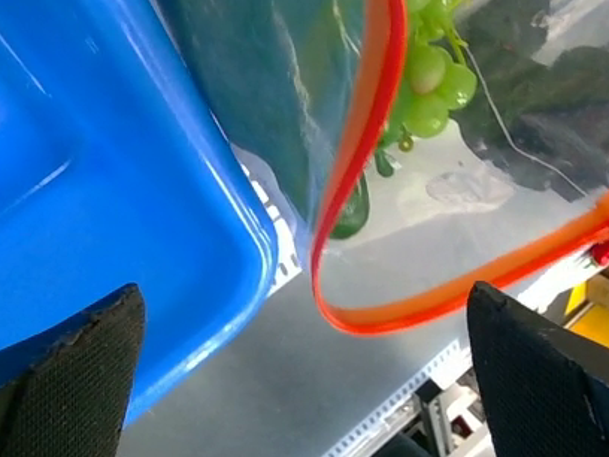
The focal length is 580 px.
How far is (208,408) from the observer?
0.506m

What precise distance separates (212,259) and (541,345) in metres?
0.174

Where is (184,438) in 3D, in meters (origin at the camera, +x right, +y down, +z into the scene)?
(-0.107, 0.185, 0.511)

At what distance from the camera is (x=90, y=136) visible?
0.927 ft

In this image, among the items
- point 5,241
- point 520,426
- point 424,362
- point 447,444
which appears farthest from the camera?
point 447,444

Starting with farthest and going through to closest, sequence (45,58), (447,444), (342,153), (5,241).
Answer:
1. (447,444)
2. (5,241)
3. (45,58)
4. (342,153)

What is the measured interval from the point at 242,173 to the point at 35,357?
0.392 feet

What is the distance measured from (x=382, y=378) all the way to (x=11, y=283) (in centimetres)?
49.4

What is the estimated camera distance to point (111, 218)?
0.299m

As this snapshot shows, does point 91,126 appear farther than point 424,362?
No

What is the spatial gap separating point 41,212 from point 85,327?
0.209 meters

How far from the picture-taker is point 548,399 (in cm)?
9.8

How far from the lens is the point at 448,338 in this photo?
2.456 feet

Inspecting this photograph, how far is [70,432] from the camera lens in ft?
0.335

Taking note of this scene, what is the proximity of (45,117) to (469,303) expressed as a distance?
0.219 m

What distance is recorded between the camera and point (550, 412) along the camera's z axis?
0.097 meters

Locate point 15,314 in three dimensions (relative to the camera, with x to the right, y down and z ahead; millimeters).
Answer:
(-144, 42, 286)

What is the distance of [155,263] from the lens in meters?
0.276

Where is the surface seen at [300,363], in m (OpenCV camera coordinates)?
(-0.005, 0.130, 0.559)

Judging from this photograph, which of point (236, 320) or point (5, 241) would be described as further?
point (5, 241)

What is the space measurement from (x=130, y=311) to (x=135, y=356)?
1.2 centimetres

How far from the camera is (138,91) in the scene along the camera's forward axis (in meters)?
0.166

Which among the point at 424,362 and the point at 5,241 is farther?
the point at 424,362
